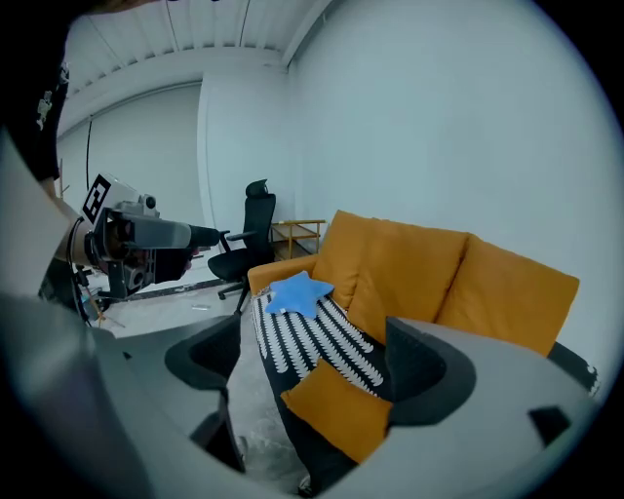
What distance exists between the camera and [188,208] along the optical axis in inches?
53.64

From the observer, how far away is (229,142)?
3.985 ft

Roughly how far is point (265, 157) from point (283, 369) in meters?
1.75

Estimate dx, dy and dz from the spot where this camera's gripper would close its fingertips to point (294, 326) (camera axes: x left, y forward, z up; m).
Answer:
(0.061, 0.532, -0.317)

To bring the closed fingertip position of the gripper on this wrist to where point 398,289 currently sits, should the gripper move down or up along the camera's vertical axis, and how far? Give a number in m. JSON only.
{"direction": "down", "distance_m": 0.099}

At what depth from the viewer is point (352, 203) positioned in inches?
34.62

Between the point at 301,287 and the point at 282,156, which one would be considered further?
the point at 282,156

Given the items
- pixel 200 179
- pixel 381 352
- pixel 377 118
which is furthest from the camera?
pixel 200 179

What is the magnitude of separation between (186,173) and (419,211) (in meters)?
2.06

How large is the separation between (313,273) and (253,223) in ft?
2.62

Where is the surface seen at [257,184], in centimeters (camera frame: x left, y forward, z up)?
(48.8, 129.0, 59.8)

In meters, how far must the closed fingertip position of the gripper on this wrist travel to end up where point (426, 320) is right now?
0.51

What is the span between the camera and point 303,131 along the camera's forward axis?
1.25 m

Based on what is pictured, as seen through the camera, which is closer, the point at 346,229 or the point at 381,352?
the point at 381,352

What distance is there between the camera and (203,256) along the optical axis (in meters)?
1.48

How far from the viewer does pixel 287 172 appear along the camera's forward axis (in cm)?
153.1

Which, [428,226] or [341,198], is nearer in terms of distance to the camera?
[428,226]

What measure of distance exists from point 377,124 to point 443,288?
0.79 meters

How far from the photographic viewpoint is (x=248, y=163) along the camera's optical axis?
1.35m

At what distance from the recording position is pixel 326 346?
1.737ft

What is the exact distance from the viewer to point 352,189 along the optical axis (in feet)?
2.81

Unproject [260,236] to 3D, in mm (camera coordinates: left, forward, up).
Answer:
(441, 1295, 104)

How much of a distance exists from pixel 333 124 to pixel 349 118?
17.0 cm

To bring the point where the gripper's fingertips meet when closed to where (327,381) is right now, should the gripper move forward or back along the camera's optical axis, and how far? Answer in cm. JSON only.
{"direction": "forward", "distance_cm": 21.9}

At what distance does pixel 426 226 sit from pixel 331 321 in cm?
58.7

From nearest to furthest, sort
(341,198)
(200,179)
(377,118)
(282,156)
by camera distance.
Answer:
(377,118), (341,198), (200,179), (282,156)

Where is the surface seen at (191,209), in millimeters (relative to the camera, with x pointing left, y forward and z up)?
(1335, 1381, 440)
